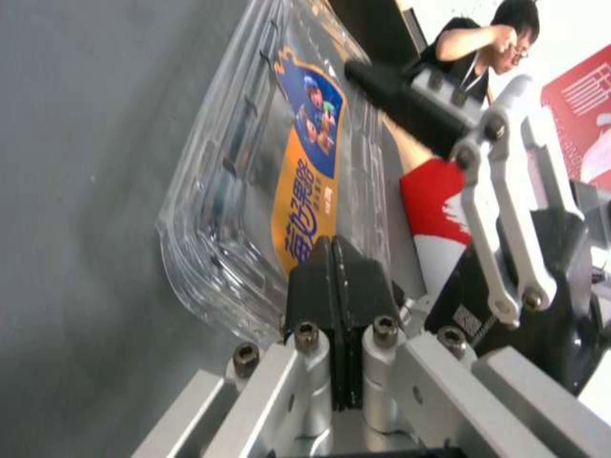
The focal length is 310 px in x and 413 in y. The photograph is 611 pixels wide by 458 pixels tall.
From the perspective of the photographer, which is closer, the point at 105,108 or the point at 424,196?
the point at 105,108

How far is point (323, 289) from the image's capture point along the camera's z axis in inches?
4.24

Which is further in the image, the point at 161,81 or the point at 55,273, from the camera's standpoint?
the point at 161,81

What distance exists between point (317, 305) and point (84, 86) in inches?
3.99

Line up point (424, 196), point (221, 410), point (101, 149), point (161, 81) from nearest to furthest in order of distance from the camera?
point (221, 410) < point (101, 149) < point (161, 81) < point (424, 196)

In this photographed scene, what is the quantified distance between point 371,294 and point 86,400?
0.290 ft

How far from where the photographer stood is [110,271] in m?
0.099

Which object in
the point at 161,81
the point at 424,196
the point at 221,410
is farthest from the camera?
the point at 424,196

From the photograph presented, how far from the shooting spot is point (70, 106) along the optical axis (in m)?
0.102

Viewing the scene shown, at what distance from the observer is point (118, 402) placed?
92mm

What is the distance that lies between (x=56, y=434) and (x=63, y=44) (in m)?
0.096

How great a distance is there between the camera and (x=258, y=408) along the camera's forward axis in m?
0.067

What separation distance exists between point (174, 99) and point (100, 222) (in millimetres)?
60

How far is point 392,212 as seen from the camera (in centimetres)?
35.0

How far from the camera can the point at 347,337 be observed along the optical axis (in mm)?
94

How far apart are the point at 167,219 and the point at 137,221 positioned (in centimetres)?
1.3

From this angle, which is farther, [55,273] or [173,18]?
[173,18]

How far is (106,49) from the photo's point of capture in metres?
0.120

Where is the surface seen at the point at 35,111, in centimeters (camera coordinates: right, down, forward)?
(-8.4, -2.8, 9.4)

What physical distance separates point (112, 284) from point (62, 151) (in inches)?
1.39

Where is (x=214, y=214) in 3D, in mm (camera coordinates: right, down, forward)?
(-44, -7, 144)

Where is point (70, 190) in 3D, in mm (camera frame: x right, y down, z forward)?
(-74, -10, 95)

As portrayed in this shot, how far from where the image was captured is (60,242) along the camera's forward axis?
89 mm
